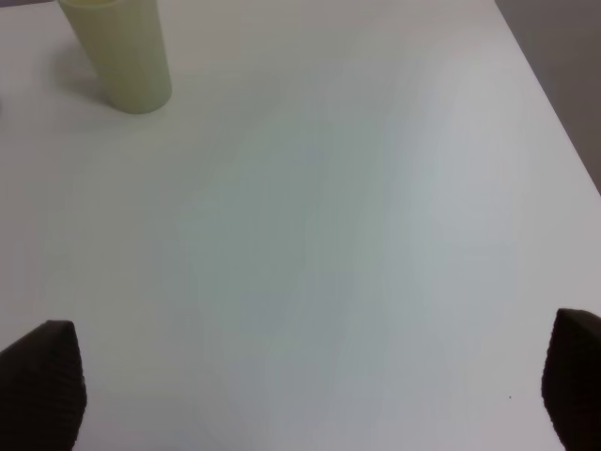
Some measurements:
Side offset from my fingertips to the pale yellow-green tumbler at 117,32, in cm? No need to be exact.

left 13 centimetres

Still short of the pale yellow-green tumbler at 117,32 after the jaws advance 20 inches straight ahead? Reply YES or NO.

NO

